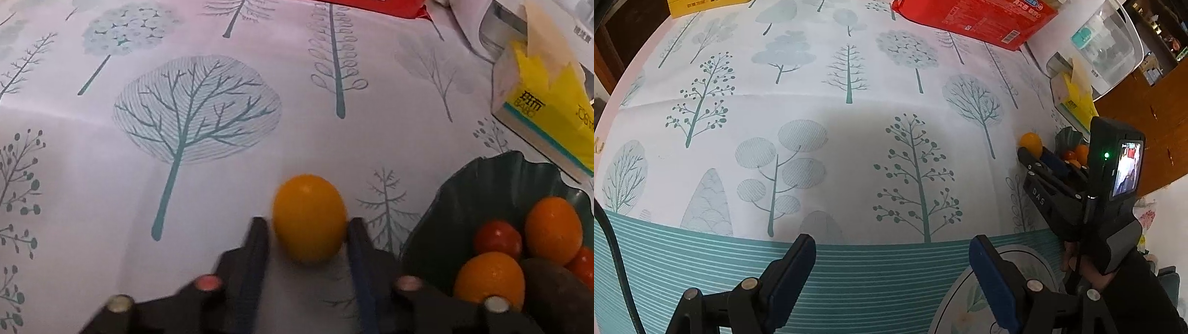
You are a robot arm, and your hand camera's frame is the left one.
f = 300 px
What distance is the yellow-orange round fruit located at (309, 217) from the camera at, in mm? 111 mm
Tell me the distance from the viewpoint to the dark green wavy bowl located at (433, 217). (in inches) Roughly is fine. 5 in
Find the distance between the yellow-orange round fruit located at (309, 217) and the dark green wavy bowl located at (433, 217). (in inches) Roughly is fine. 2 in
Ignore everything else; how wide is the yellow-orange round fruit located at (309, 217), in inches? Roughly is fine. 1 in
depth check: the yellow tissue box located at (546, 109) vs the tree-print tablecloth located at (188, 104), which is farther the yellow tissue box
